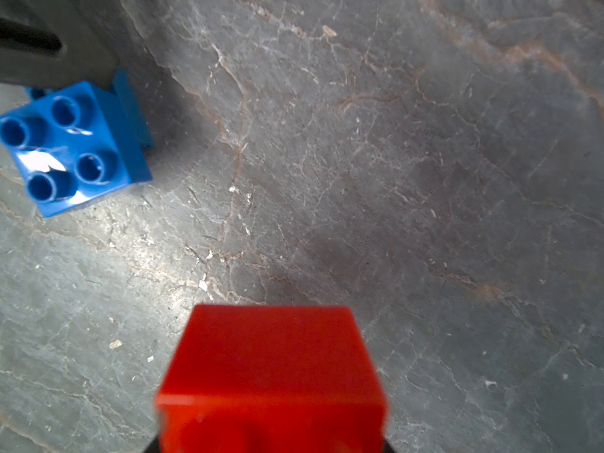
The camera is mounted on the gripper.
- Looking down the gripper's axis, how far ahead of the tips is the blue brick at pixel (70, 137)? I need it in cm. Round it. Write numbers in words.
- Three centimetres
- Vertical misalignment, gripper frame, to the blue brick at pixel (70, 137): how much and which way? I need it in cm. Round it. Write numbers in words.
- Seven centimetres up
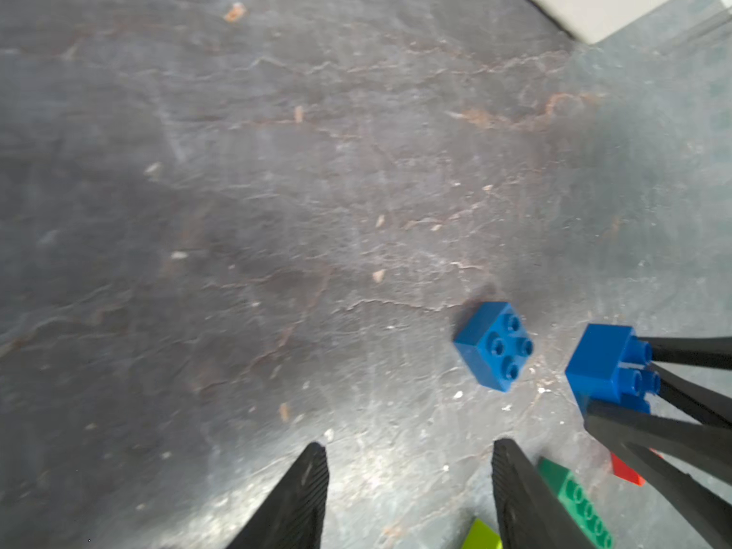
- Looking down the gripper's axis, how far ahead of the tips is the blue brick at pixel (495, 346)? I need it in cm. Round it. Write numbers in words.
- Seven centimetres
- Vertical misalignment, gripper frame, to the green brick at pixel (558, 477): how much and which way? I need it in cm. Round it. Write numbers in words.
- Ten centimetres down
